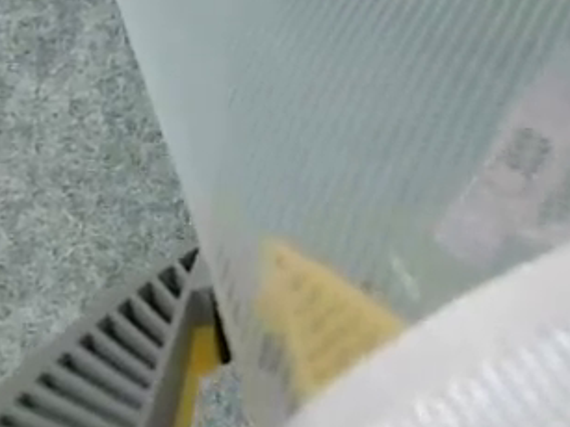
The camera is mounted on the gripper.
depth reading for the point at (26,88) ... 29 centimetres
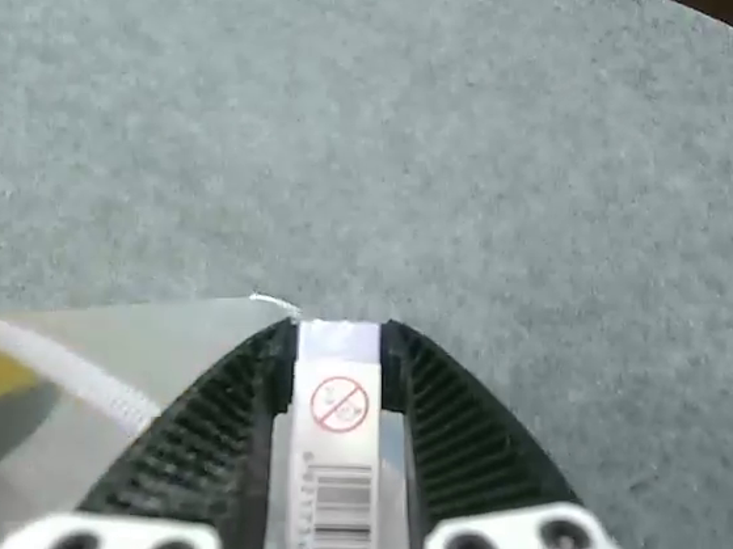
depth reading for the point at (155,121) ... 39 centimetres
